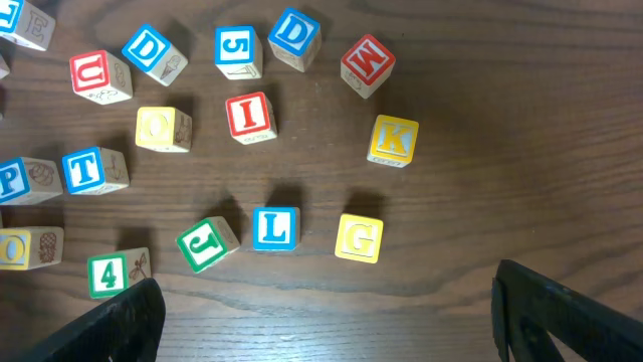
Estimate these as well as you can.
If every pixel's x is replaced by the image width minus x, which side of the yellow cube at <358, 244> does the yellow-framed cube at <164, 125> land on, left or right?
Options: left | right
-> right
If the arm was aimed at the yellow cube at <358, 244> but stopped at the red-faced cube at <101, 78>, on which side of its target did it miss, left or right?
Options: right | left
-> left
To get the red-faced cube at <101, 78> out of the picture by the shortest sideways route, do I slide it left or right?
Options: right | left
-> left
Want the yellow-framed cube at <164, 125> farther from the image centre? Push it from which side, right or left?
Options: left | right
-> right
